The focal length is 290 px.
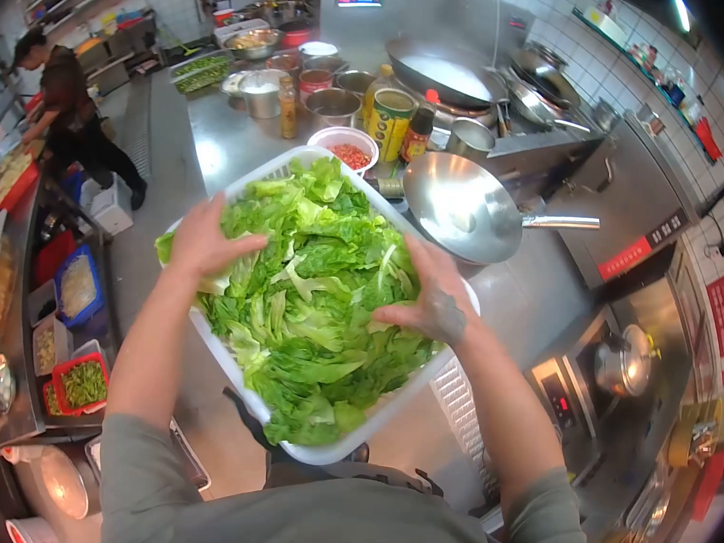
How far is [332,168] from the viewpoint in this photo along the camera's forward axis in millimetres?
550

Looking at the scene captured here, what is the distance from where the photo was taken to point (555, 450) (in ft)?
0.789

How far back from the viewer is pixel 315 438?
0.356 metres

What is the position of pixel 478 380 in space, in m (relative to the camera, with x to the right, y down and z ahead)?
(0.140, 0.126, 0.310)

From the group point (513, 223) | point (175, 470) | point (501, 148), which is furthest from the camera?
point (501, 148)

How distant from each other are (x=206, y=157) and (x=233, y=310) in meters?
0.543

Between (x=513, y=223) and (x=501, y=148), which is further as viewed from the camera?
(x=501, y=148)

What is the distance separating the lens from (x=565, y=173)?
4.502 ft

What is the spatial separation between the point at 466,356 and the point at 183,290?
0.348 m

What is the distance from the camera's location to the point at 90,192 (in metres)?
1.303

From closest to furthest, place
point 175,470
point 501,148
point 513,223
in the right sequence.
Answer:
point 175,470 < point 513,223 < point 501,148

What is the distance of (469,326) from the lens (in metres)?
0.334

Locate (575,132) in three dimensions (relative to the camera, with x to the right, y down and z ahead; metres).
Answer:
(1.051, -0.692, 1.033)

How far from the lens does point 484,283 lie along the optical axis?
1.836 metres

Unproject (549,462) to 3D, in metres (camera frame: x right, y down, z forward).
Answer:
(0.224, 0.214, 0.234)

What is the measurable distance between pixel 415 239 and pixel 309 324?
0.195m

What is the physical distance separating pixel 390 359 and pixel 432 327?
0.106 metres

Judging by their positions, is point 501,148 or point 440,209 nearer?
point 440,209

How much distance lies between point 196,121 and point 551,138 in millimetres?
1430

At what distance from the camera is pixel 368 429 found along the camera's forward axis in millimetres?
375

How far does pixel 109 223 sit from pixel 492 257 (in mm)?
2051

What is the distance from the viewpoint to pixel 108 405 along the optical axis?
0.200 metres
